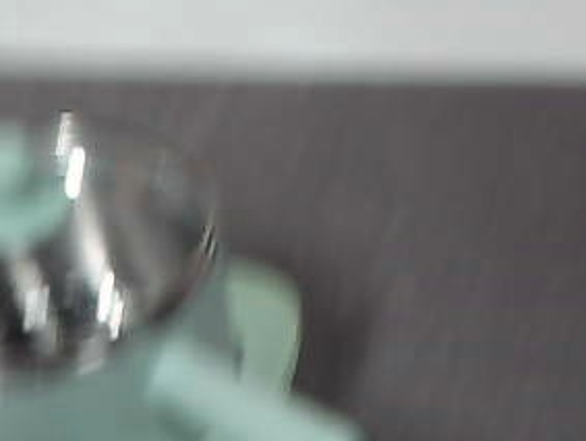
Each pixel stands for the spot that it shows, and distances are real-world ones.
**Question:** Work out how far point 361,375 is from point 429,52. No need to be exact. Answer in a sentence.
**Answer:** The distance is about 13 inches.

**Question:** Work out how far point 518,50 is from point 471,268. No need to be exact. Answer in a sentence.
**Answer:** The distance is about 9 inches.

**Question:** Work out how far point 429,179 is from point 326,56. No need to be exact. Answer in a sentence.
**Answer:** The distance is about 7 inches.

